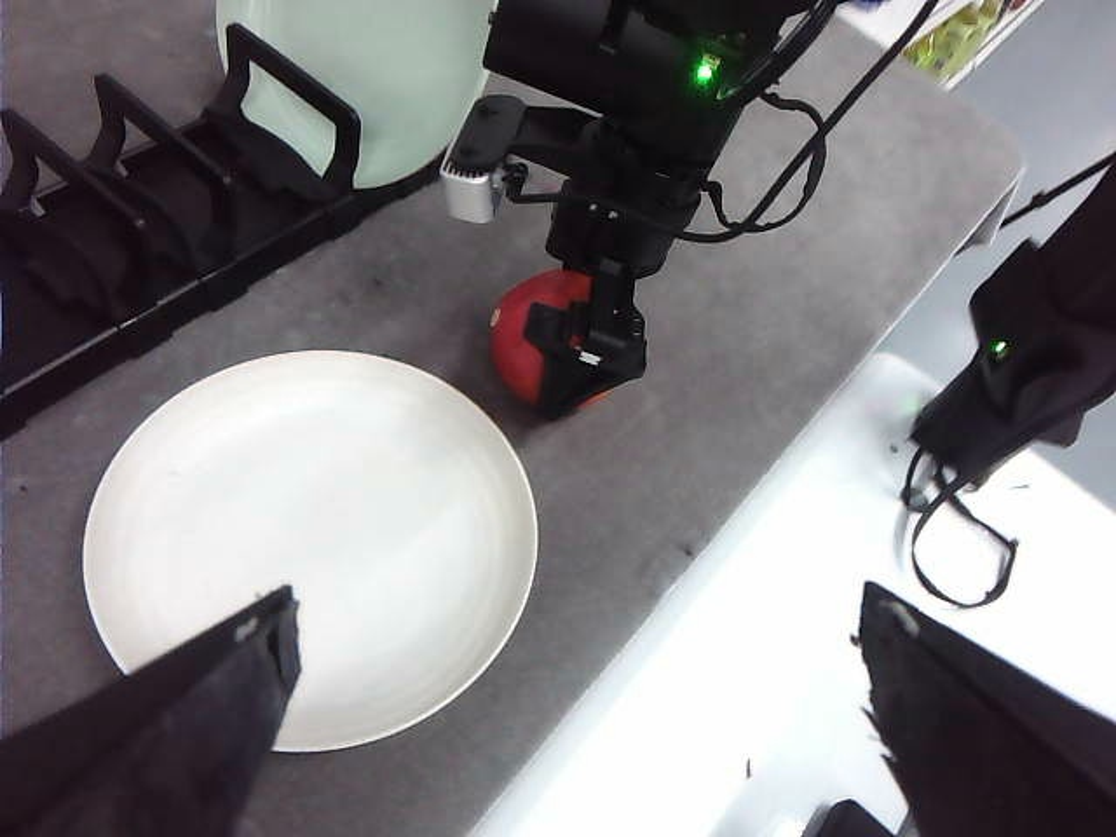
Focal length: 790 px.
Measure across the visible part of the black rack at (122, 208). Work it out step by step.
Real size ≈ 13.3 cm
Opposite edges: (98, 100), (221, 305)
Size in the image = √((221 - 98)² + (305 - 100)²) = 239 px
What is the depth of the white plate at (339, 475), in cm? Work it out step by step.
Real size ≈ 20.3 cm
Opposite edges: (124, 444), (504, 639)
Size in the image = √((504 - 124)² + (639 - 444)²) = 427 px
Depth = focal length · real size / size in the image = 790 · 20.3 / 427 = 37.6 cm
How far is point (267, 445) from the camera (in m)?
0.413
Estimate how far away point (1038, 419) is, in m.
0.438
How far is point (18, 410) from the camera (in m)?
0.388
